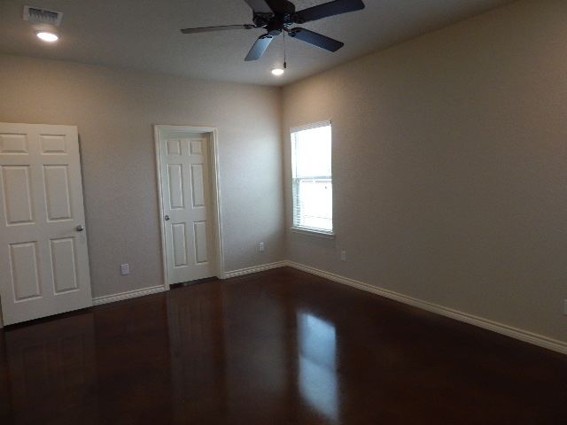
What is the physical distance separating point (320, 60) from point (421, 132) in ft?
4.72

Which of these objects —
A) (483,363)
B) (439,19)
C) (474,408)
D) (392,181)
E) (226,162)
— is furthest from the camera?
(226,162)

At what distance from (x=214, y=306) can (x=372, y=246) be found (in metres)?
1.89

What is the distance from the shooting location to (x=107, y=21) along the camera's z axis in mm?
3010

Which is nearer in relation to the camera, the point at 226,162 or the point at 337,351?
the point at 337,351

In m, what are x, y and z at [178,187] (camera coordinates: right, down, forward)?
(-1.36, -0.33, 4.88)

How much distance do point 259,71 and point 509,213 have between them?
10.3 ft

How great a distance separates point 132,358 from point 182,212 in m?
2.27

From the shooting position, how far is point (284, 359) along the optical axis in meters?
2.87

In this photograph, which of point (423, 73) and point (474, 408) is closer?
point (474, 408)

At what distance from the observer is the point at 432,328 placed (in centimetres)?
334

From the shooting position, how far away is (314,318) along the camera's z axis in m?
3.66

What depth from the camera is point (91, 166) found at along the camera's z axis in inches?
164

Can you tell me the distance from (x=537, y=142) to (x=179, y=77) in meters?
3.85

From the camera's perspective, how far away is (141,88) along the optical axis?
443cm

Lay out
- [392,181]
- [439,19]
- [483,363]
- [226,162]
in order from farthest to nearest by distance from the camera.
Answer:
1. [226,162]
2. [392,181]
3. [439,19]
4. [483,363]

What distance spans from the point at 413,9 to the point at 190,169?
319 centimetres

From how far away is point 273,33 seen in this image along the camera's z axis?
2482mm

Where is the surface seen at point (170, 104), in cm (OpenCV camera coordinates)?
(-139, -134, 463)

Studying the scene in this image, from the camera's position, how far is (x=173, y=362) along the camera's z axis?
9.46 feet

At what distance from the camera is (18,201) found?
371 centimetres

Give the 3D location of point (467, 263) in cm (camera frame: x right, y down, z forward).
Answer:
(166, 46, 339)

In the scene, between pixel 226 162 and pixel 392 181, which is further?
pixel 226 162
